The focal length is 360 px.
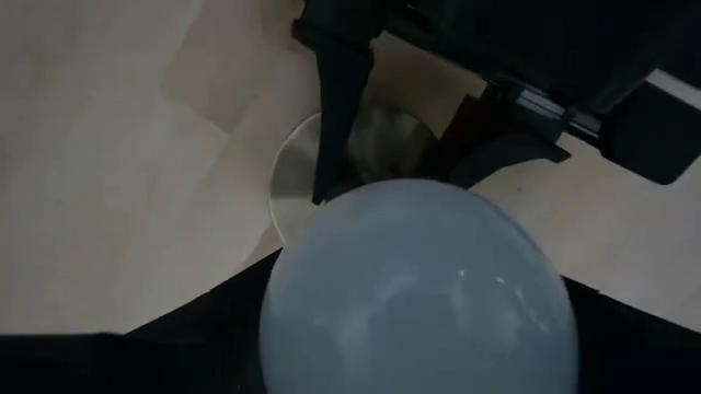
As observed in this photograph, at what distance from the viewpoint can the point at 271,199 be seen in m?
0.20

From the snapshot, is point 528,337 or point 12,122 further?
point 12,122

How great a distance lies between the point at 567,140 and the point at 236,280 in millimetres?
214

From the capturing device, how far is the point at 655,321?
0.211 ft

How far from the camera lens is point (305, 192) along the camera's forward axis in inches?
7.99

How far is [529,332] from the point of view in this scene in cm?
6.1

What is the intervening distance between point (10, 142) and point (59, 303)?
9.7cm

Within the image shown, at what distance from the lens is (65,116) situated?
0.19 metres

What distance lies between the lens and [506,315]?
61mm

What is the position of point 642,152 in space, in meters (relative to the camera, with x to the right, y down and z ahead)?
(0.104, -0.016, 0.126)

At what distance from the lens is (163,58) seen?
0.609 ft

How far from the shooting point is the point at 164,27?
0.597 feet

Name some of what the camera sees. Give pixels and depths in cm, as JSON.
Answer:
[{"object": "globe", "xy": [414, 290], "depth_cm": 6.1}]

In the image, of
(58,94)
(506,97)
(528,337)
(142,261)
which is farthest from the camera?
(142,261)

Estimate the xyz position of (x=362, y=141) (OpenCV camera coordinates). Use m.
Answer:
(0.004, -0.029, 0.184)

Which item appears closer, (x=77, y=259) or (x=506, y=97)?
(x=506, y=97)

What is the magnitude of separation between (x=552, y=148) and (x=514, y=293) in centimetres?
9.5
